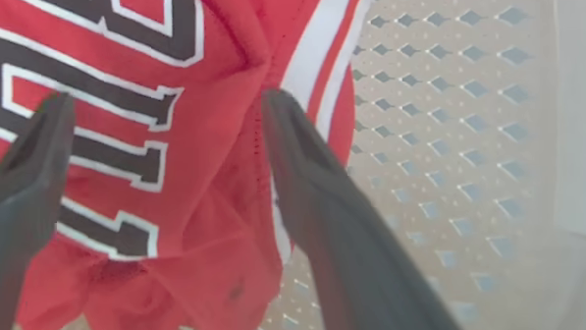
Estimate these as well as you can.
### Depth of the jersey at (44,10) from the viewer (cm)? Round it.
12 cm

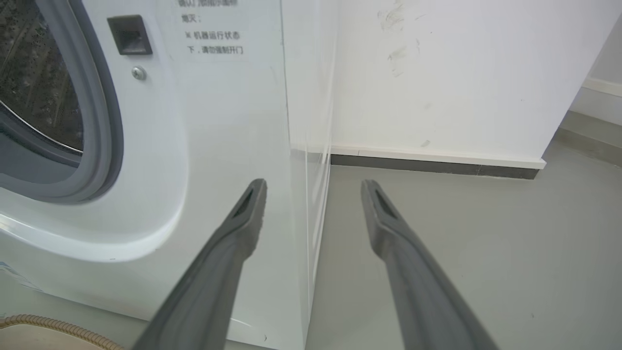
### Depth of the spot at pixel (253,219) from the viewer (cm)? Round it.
9 cm

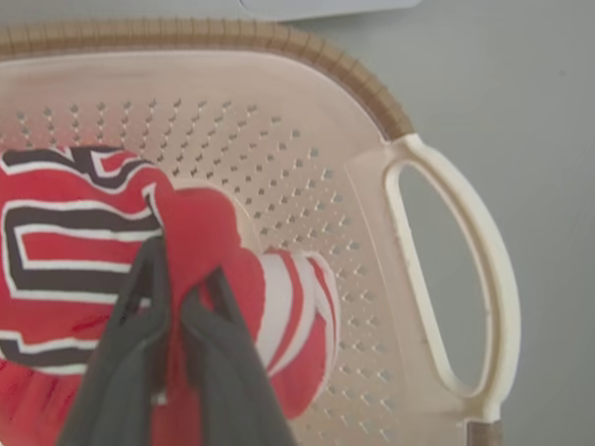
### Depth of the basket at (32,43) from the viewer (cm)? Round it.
17 cm

